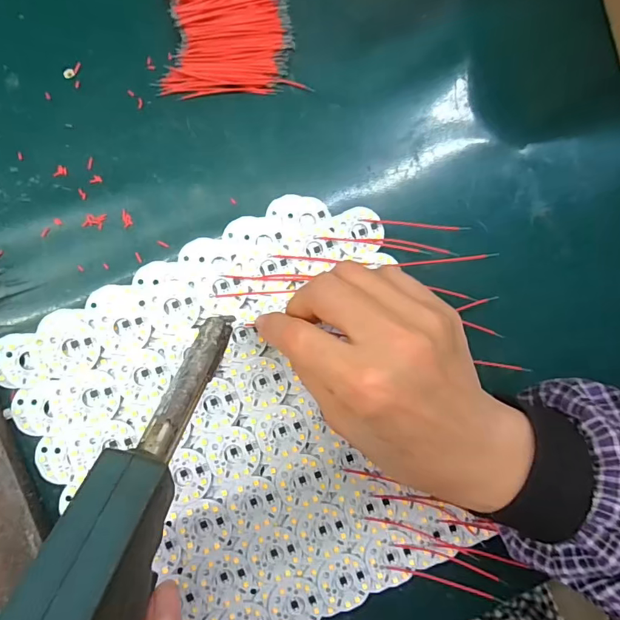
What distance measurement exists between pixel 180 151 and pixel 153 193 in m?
0.033

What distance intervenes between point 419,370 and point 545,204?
0.185 metres

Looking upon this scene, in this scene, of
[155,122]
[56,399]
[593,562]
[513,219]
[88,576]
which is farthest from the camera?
[513,219]

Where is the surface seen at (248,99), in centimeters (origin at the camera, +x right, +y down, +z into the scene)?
(-4.0, -13.5, 28.7)

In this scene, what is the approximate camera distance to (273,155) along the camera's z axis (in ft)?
0.947

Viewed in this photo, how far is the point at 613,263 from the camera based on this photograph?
1.080ft

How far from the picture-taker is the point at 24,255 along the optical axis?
10.01 inches

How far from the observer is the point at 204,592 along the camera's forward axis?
24.9cm

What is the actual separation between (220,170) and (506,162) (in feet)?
0.614

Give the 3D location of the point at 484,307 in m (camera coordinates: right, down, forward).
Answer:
(0.110, -0.001, 0.306)

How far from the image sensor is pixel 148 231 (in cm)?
26.8

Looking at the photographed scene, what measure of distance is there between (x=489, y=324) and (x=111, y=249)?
0.244 m

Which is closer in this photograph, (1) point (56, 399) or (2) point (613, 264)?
(1) point (56, 399)

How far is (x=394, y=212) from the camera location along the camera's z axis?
0.294 meters

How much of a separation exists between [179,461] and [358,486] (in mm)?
107

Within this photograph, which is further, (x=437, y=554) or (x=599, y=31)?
(x=599, y=31)

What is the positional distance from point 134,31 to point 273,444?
0.885 feet

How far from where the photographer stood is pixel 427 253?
0.970 feet

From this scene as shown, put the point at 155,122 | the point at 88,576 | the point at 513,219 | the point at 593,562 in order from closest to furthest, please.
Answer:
the point at 88,576 → the point at 593,562 → the point at 155,122 → the point at 513,219

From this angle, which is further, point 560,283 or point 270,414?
point 560,283

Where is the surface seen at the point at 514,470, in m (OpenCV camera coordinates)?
(0.092, 0.074, 0.220)

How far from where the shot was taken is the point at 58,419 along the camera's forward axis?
0.246 meters

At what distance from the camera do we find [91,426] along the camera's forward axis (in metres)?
0.246
